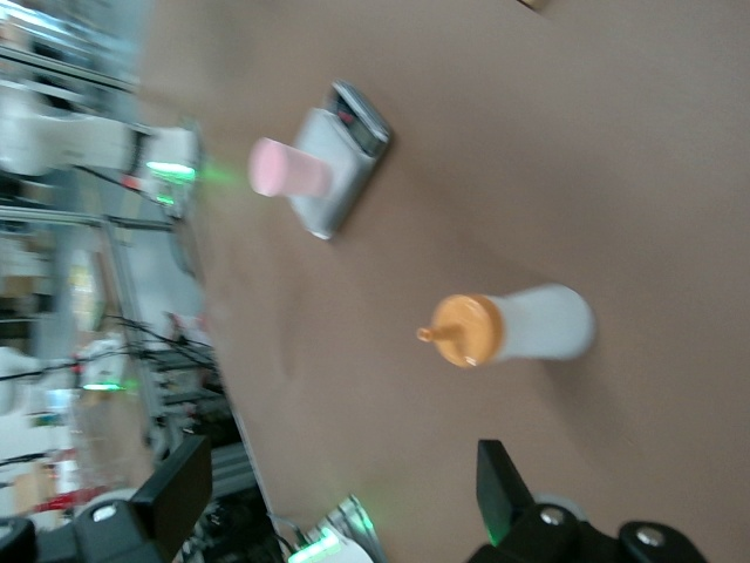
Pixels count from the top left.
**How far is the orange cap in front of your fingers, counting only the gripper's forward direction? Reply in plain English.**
The orange cap: 17.2 cm.

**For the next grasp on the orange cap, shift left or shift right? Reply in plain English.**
I'd say right.

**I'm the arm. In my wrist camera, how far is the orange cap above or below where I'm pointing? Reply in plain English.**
Just 0.6 cm up.

